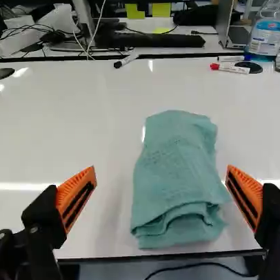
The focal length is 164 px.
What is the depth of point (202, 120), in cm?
28.0
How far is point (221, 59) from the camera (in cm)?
58.3
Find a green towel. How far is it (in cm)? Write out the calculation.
Position in the image: (177, 176)
Edge pixels: (133, 179), (220, 179)
Apparent size = 220 - 133 = 87 px
Actual size: about 12.0 cm
Distance = focal length * actual size / apparent size = 164 * 12.0 / 87 = 22.6 cm
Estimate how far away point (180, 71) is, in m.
0.535
